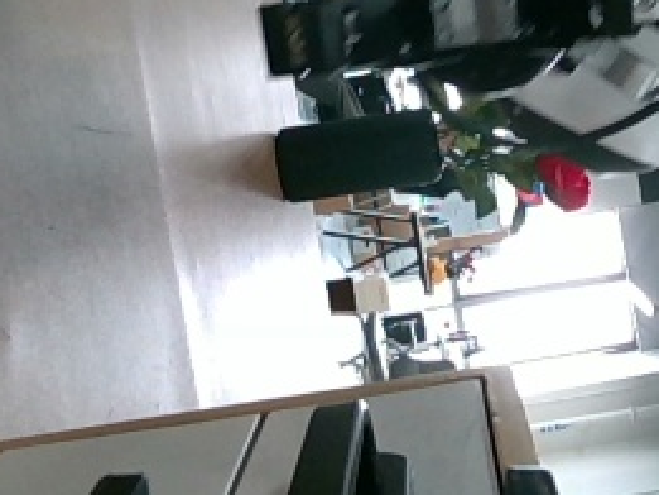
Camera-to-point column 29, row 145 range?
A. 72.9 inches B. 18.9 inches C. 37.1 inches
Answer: B
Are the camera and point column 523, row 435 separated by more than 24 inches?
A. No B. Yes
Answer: A
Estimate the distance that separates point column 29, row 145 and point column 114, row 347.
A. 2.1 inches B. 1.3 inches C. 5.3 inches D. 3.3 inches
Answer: C
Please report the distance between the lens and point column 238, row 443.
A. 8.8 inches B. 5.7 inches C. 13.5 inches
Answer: C
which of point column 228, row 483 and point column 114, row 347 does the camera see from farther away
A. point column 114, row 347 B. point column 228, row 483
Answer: A
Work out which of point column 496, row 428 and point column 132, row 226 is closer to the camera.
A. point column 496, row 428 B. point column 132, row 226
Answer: A
